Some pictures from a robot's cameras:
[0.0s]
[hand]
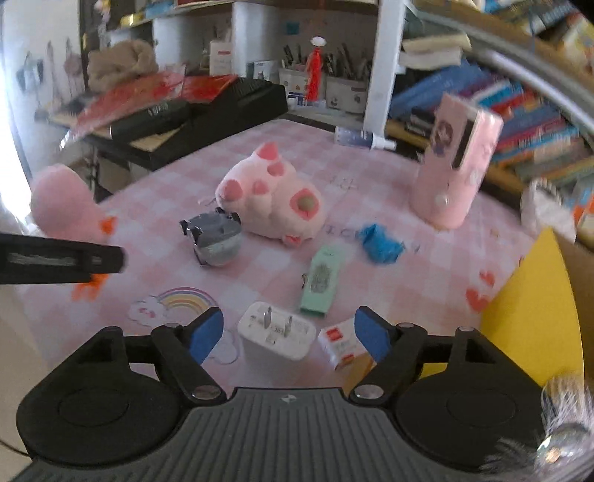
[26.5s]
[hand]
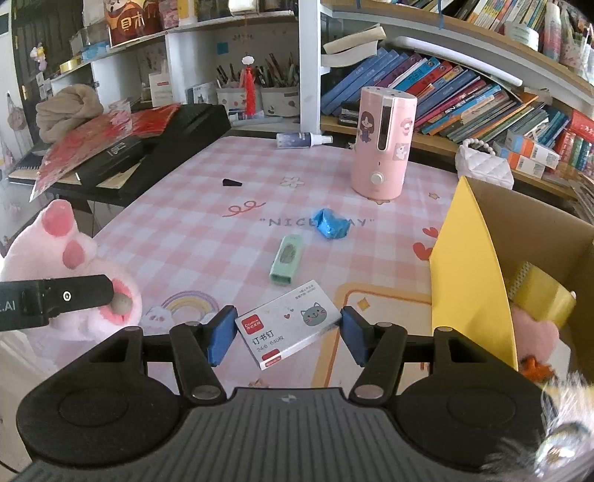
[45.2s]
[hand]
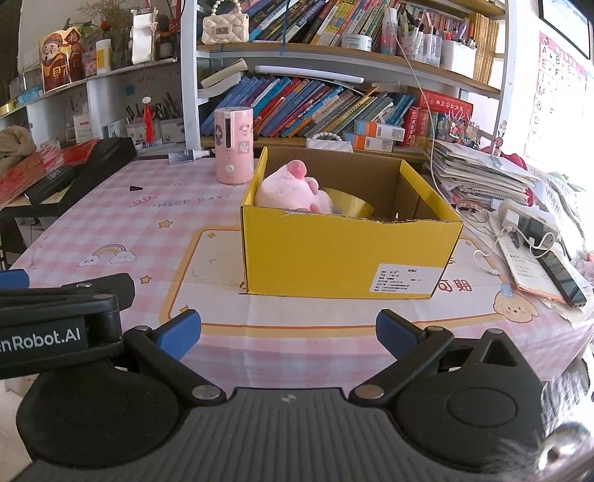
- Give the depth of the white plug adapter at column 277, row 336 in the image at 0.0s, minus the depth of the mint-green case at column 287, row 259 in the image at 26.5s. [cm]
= -14.1
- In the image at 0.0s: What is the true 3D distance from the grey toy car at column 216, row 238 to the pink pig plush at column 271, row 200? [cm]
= 6.3
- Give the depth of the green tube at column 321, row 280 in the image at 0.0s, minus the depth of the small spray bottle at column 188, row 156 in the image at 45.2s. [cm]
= -49.3
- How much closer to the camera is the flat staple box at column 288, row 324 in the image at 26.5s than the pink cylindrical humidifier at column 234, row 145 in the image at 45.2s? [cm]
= 41.5
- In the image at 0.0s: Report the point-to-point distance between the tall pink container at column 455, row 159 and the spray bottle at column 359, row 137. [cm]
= 24.2
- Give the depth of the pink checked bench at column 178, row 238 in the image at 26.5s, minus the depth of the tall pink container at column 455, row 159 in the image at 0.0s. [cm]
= 8.9
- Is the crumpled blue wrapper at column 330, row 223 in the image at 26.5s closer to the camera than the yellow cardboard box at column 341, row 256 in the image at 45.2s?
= no
